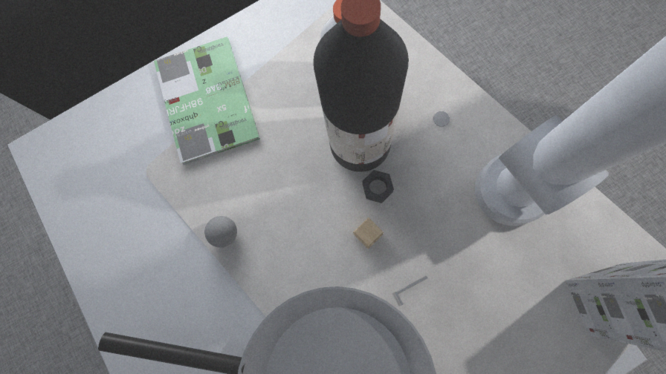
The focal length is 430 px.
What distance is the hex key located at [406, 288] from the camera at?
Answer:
57.0 centimetres
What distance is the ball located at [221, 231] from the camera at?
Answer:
56.3 centimetres
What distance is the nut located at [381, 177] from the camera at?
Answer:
59.3 centimetres
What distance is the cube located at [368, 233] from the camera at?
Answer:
56.4 centimetres
